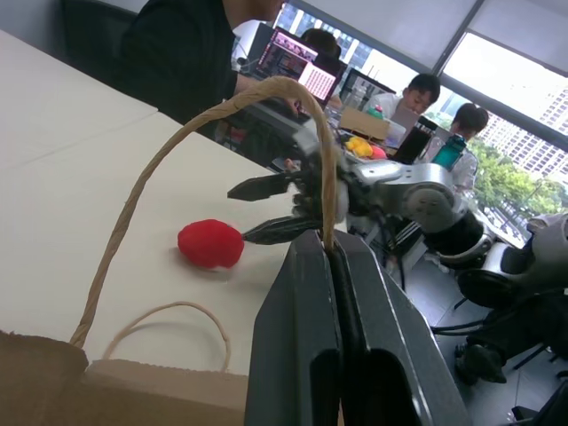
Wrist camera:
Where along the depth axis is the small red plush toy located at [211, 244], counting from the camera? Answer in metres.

0.356 m.

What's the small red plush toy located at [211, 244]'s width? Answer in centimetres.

6.7 cm.

